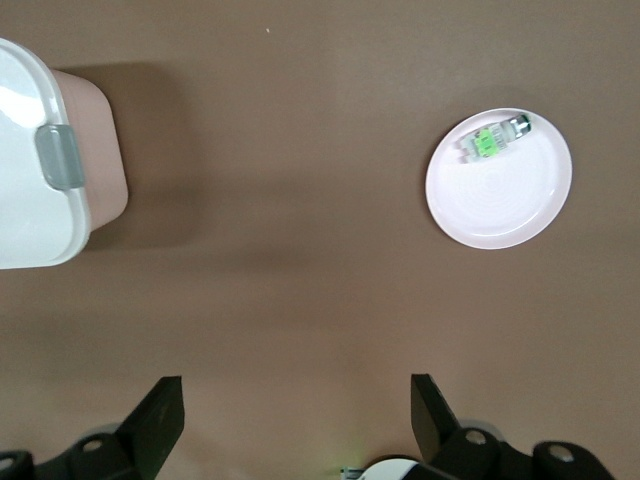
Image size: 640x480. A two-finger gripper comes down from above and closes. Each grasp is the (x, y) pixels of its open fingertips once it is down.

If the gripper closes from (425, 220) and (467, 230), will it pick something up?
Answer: No

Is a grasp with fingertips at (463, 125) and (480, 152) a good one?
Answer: No

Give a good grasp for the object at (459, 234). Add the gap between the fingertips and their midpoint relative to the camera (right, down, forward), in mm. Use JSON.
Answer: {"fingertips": [[467, 112], [485, 160]], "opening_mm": 67, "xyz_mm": [200, -136, 500]}

